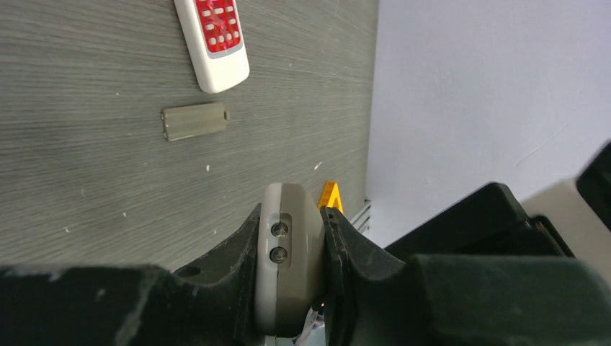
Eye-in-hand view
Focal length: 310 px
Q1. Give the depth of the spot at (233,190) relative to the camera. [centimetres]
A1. Approx. 30.7 centimeters

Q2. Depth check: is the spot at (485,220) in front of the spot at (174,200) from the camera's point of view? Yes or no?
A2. Yes

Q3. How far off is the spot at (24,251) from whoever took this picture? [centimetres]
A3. Approx. 16.0 centimeters

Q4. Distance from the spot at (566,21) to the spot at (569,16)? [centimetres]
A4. Approx. 0.8 centimeters

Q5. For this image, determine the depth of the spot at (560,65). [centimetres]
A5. Approx. 57.9 centimeters

